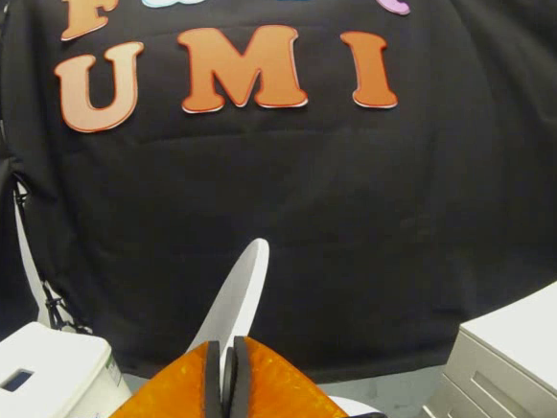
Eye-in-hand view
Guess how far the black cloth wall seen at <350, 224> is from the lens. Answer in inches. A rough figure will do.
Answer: About 39 inches
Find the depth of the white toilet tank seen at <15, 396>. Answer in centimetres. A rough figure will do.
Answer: About 21 centimetres
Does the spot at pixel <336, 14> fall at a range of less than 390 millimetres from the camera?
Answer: Nope
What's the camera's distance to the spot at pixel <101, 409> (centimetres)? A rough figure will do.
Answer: About 32 centimetres
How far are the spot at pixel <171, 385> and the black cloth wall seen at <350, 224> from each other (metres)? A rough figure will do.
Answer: About 0.93 metres
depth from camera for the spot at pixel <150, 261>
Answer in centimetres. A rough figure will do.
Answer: About 98 centimetres
